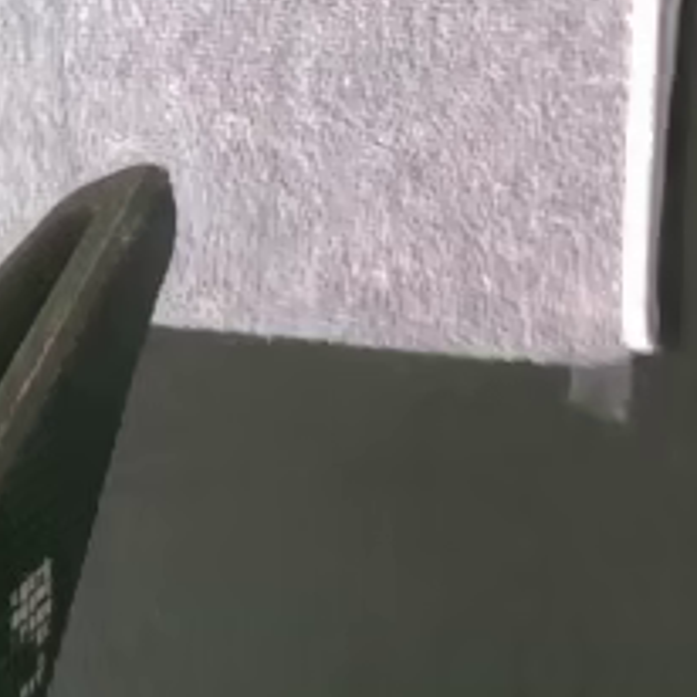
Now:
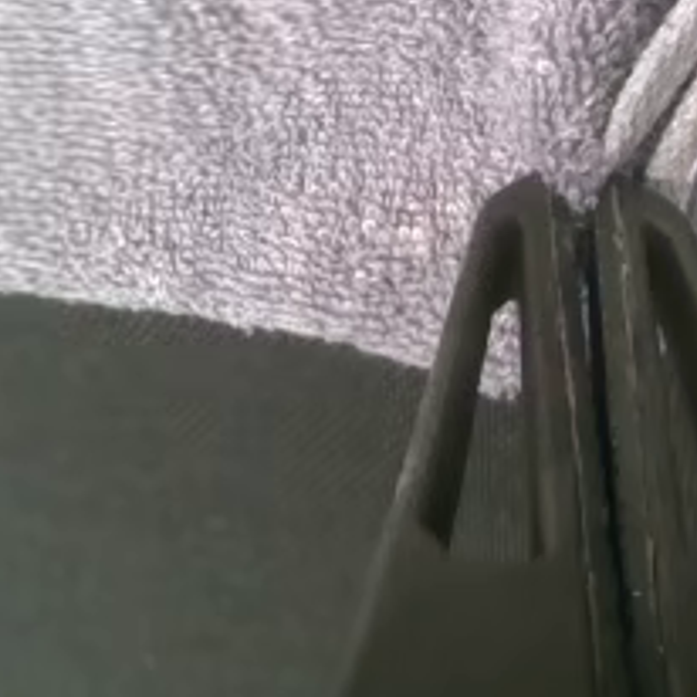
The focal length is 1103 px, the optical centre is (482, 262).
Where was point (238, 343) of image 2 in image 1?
[252, 358]
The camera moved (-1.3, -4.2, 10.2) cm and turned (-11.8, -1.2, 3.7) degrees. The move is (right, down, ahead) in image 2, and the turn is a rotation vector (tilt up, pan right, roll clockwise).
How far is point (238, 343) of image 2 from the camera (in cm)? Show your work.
Match in image 1: (252, 358)
Lens distortion: small
With the camera's turn undone = (252, 358) rotated by (11.8, 1.2, -3.7) degrees = (275, 144)
Disparity in y = 144 - 343 = -199 px
Pixels from centre = 144 - 262 = -118 px
Depth = (focal length * move down - pixels from centre * move ahead) / disparity = (1103 * (-4.2) - (-118) * 10.2) / (-199) = (-4632.6 - (-1203.6)) / (-199) = -3429 / (-199) = 17.2 cm
